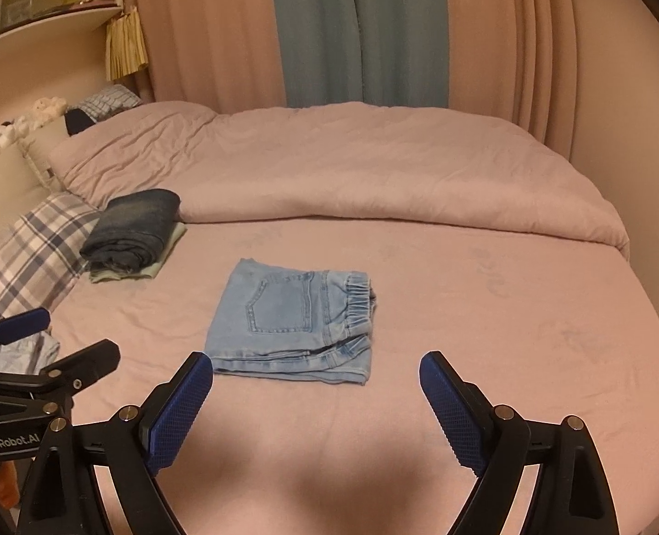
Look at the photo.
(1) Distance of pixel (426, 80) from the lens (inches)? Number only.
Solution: 38.6
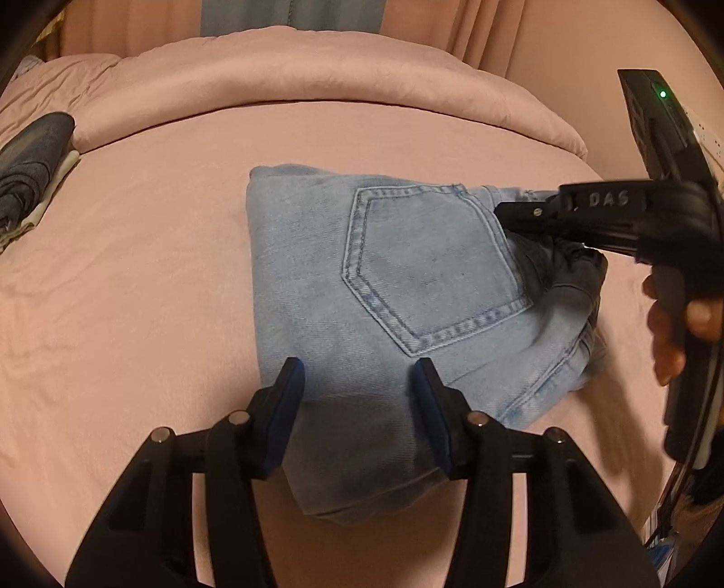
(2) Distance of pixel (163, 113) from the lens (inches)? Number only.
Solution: 10.3
